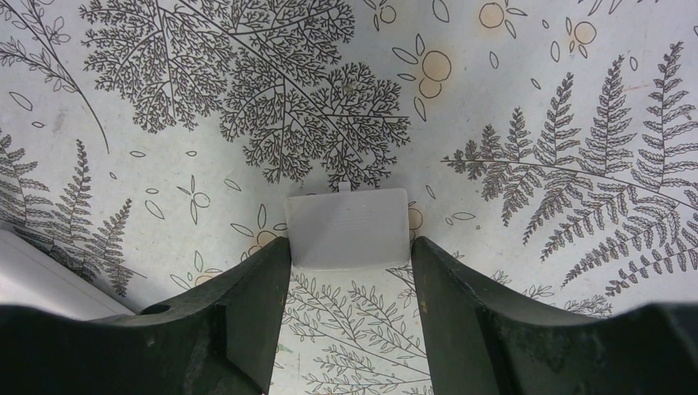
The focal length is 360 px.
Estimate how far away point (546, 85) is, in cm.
12.9
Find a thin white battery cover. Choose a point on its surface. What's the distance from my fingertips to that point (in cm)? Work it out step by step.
Where the fingertips would meet: pixel (350, 245), depth ≈ 14.9 cm
Thin white battery cover: pixel (349, 229), depth ≈ 14.5 cm
Ahead = object depth - fingertip depth = 14.5 - 14.9 = -0.4 cm
Right of the fingertips ≈ 0.0 cm
Down from the fingertips ≈ -0.7 cm
Straight-line distance = √(ahead² + right² + down²) = √((-0.4)² + 0.0² + (-0.7)²) = 0.8 cm
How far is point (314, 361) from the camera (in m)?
0.175
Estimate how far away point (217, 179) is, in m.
0.142
